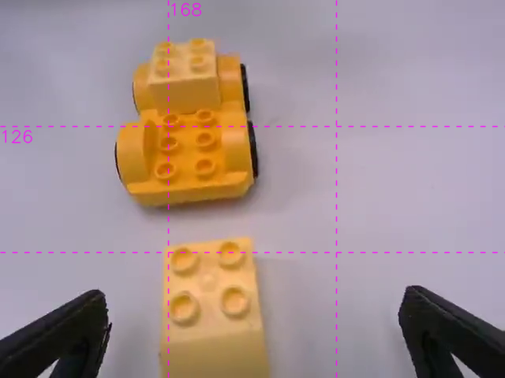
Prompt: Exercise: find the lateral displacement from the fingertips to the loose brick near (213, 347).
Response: 12 mm to the left.

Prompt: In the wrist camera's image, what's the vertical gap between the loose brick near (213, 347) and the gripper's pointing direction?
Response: 8 mm down.

